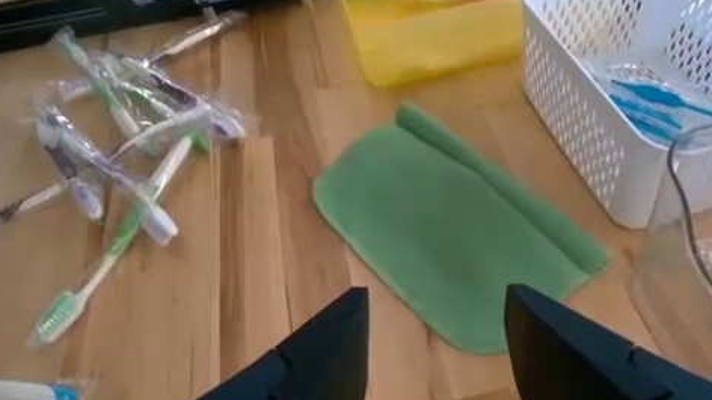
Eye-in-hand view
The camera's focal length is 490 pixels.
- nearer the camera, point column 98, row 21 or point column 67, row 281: Point column 67, row 281
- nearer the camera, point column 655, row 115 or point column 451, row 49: Point column 655, row 115
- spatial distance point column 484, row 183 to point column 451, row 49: 147mm
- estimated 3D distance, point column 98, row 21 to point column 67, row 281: 325mm
